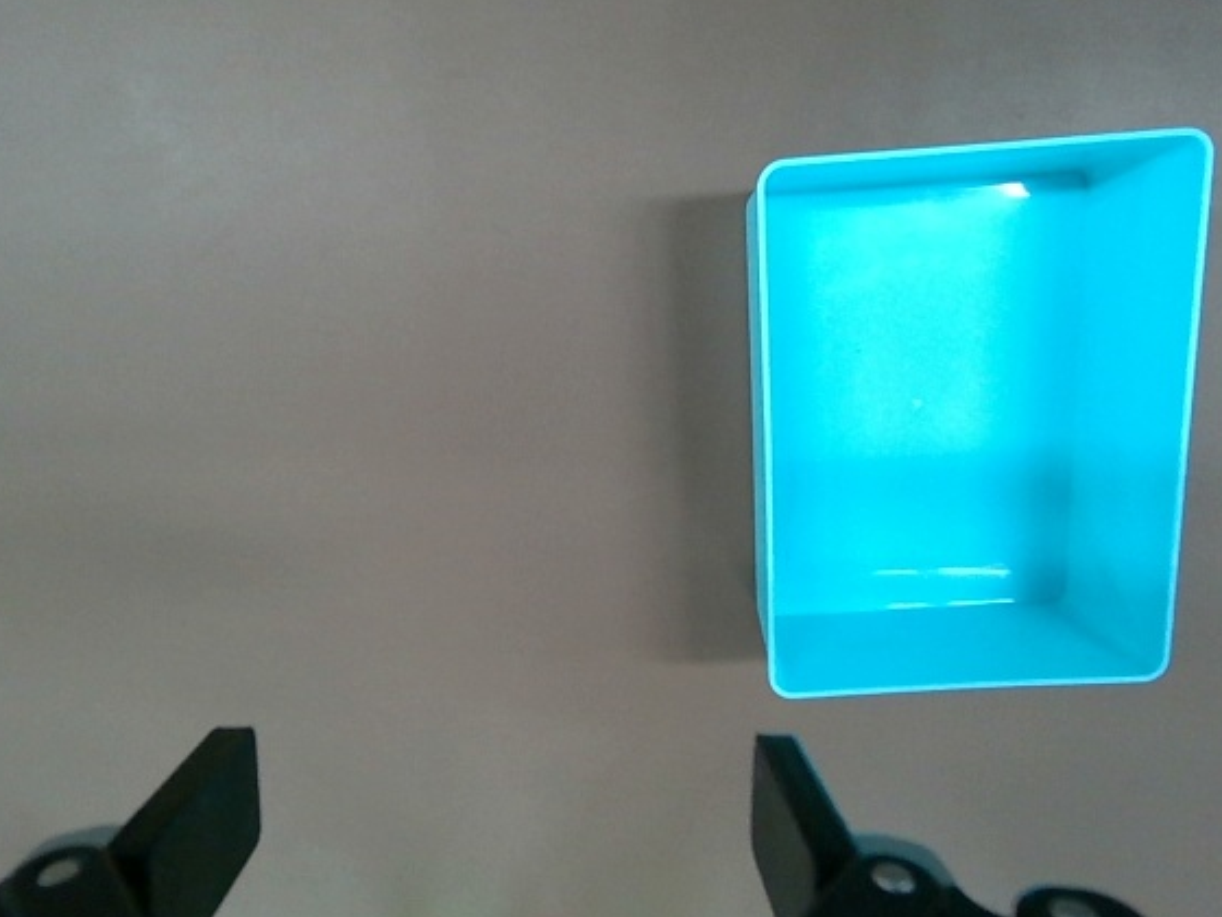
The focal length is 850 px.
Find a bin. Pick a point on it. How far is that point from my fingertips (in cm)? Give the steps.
Where the fingertips would meet: pixel (512, 752), depth ≈ 16.4 cm
Bin: pixel (935, 398), depth ≈ 58.0 cm
Forward = object depth - fingertip depth = 58.0 - 16.4 = 41.6 cm
Right of the fingertips ≈ 26.3 cm
Down from the fingertips ≈ -9.1 cm
Total distance = √(forward² + right² + down²) = √(41.6² + 26.3² + (-9.1)²) = 50.1 cm
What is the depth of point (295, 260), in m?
0.580
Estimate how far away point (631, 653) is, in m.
0.631
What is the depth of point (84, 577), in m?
0.639
